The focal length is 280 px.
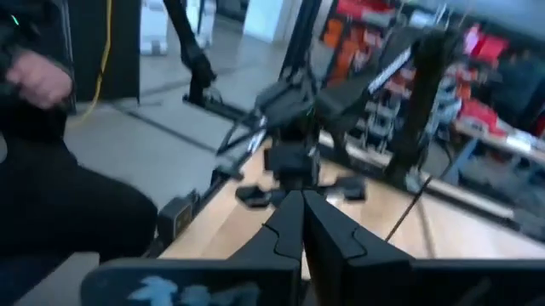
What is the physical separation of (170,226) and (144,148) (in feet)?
5.348

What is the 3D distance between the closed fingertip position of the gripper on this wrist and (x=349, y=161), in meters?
0.633

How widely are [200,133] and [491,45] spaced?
2.067 meters

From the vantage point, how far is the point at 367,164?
73.4cm

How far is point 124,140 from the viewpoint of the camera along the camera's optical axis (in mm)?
1837

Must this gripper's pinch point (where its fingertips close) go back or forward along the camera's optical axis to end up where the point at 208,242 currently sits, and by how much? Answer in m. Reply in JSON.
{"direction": "forward", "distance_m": 0.297}

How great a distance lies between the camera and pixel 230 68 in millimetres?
3462

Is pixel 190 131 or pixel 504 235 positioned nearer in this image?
pixel 504 235

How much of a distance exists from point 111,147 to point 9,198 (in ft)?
4.268

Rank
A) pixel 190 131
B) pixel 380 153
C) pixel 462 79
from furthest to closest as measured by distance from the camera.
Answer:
pixel 190 131
pixel 462 79
pixel 380 153

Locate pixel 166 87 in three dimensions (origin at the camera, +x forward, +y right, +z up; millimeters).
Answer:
(2811, -1099, 681)

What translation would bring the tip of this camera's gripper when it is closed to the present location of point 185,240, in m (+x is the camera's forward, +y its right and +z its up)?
(0.290, -0.139, -0.108)

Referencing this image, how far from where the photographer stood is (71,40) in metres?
1.720

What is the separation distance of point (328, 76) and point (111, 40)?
66.34 inches

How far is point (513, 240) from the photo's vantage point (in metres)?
0.641

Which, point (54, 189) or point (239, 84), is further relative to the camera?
point (239, 84)

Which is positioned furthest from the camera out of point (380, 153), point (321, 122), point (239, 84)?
point (239, 84)

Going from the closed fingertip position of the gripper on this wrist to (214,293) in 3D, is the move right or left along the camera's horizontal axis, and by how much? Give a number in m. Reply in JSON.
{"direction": "left", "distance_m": 0.018}

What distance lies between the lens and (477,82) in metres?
1.813

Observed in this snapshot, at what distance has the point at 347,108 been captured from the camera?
1.359ft

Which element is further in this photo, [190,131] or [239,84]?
[239,84]

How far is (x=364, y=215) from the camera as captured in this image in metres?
0.569

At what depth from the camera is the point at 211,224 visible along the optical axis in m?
0.437

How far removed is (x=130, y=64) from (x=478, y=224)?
2340 mm

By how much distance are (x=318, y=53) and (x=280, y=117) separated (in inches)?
90.35

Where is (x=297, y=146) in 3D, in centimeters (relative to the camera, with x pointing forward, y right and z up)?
(36.9, 3.2, 0.9)

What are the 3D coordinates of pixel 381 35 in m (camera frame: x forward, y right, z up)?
(1.999, 0.789, 0.865)
